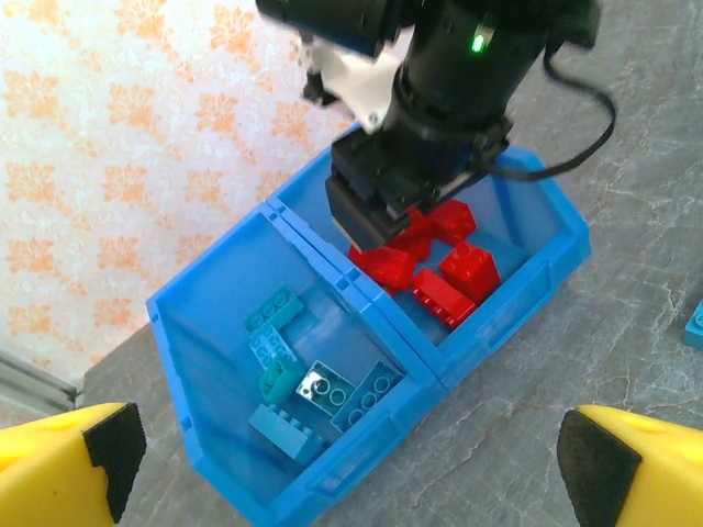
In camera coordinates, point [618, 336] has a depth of 0.303 metres.
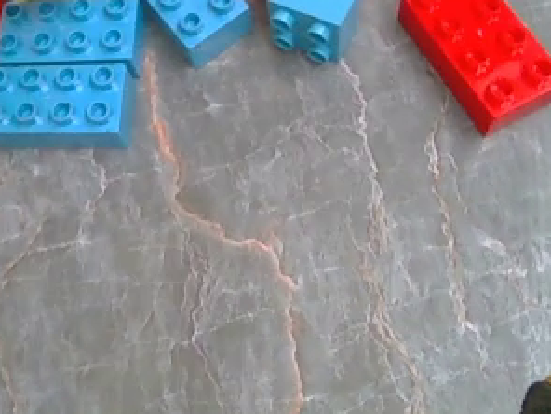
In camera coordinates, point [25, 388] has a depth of 0.284 metres.
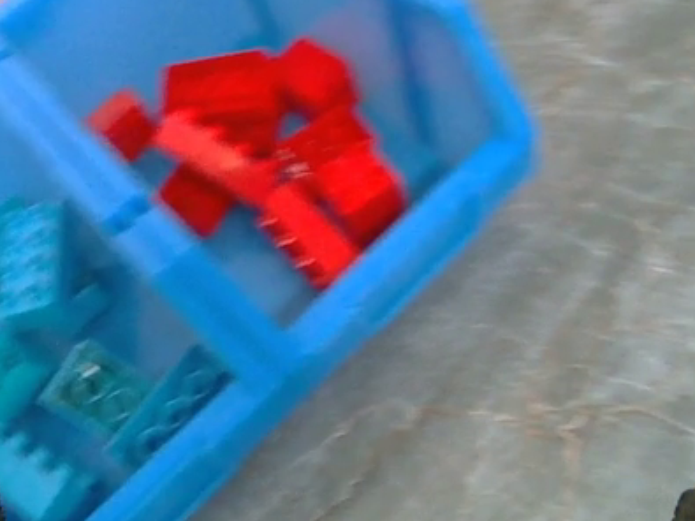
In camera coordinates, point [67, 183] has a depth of 0.273 metres.
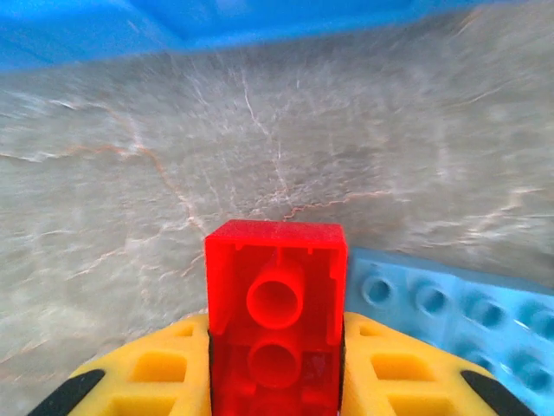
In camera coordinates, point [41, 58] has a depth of 0.107 metres.
